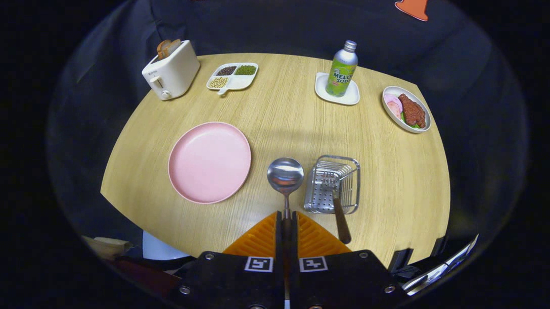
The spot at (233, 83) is 1.8 cm above the tabletop.
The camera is 33.1 cm above the tabletop.
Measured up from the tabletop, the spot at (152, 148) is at 0.0 cm.
